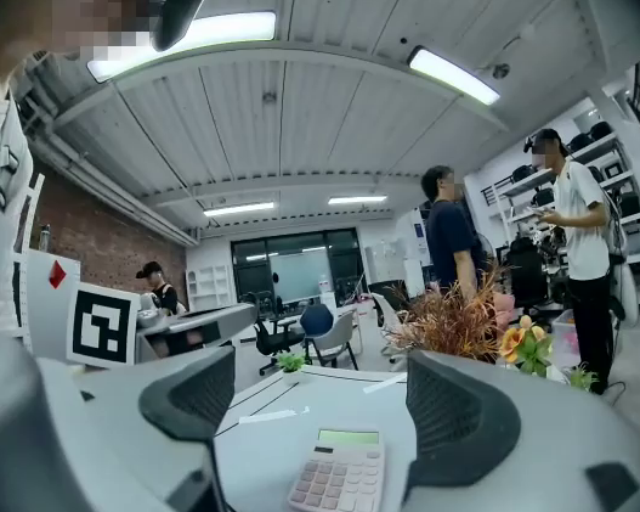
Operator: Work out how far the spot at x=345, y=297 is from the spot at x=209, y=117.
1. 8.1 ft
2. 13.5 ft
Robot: 2
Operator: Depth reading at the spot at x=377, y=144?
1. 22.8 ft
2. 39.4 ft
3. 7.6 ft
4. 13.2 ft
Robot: 3
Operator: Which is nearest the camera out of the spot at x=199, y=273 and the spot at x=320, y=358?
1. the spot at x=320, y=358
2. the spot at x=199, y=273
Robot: 1
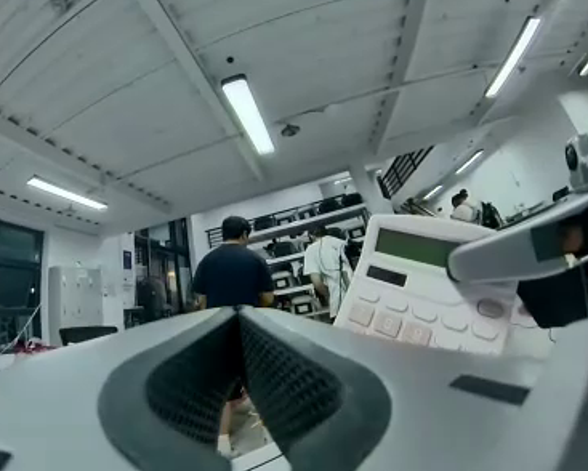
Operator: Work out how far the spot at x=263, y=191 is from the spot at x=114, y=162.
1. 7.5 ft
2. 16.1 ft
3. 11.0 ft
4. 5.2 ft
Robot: 1
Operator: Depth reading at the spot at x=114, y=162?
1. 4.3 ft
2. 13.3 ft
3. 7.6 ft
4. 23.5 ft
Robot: 3
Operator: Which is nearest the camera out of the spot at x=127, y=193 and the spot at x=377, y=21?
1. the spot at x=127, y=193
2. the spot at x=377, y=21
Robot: 2
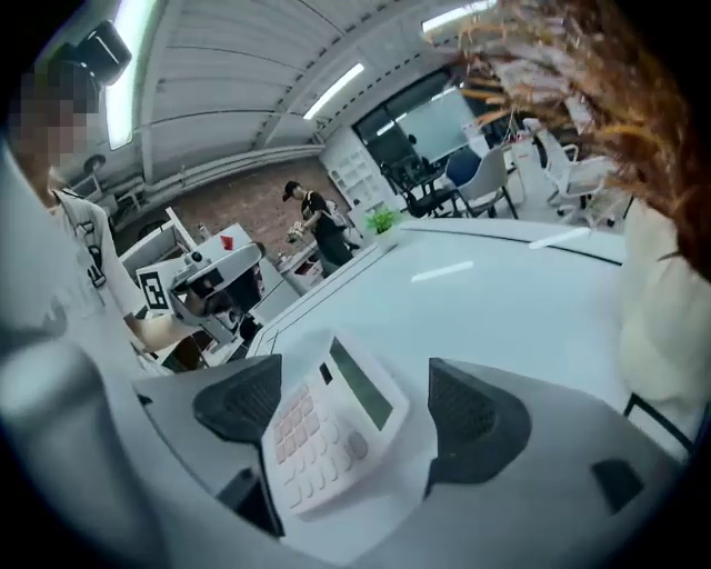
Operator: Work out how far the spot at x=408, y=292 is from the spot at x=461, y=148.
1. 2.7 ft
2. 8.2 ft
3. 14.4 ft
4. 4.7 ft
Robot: 3
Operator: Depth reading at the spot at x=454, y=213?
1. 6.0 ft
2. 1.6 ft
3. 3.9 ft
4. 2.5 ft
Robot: 3
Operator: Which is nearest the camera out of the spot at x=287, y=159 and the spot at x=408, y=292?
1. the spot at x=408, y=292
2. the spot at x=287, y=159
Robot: 1
